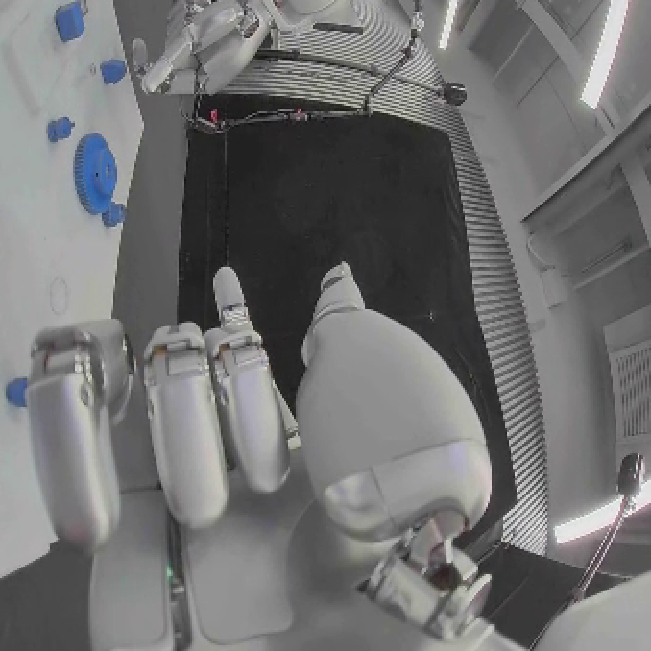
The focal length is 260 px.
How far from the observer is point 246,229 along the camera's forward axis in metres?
0.847

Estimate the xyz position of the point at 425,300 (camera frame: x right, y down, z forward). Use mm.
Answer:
(435, -82, 1084)

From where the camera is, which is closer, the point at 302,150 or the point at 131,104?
the point at 131,104

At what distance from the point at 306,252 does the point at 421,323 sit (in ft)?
1.780

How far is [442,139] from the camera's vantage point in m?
1.194

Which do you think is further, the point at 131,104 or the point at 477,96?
the point at 477,96

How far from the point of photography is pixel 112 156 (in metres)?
0.171

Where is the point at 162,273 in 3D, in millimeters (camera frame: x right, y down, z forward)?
(-292, -70, 404)

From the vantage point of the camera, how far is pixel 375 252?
3.319 ft

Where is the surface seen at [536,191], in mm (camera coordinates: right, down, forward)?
(1849, -878, 1695)

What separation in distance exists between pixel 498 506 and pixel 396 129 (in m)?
1.536

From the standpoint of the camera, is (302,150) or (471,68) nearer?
(302,150)

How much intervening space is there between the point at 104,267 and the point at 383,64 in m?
1.975

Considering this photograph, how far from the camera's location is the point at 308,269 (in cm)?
91.1

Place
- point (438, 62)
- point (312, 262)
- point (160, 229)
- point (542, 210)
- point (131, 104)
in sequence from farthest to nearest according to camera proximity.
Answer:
point (438, 62) → point (542, 210) → point (312, 262) → point (160, 229) → point (131, 104)

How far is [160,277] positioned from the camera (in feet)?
1.295

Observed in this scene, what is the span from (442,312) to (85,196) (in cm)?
121.4

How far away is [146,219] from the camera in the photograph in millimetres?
322

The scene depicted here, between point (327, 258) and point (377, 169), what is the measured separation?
42.3 centimetres

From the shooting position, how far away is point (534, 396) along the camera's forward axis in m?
1.293

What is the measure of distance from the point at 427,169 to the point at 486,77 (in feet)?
6.883

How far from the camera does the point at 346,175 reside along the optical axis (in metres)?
0.988

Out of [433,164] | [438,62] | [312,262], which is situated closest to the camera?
[312,262]
